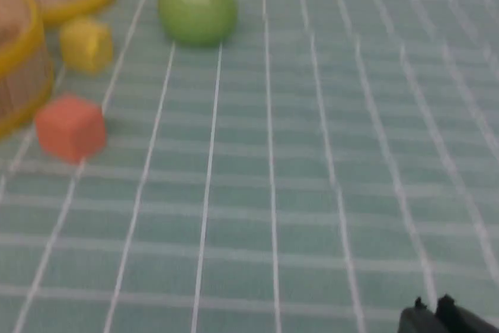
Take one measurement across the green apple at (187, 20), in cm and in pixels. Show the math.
Real size ~ 7.7 cm
Endpoints: (160, 20), (236, 20)
Size in pixels = 236 - 160 = 76 px
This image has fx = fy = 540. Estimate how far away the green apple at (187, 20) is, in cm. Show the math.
Depth = focal length * real size / size in pixels = 540 * 7.7 / 76 = 54.7 cm
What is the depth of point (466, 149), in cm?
41.7
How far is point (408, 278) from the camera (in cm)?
32.3
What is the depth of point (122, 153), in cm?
43.8
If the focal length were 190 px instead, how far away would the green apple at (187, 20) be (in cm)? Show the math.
Depth = focal length * real size / size in pixels = 190 * 7.7 / 76 = 19.2 cm
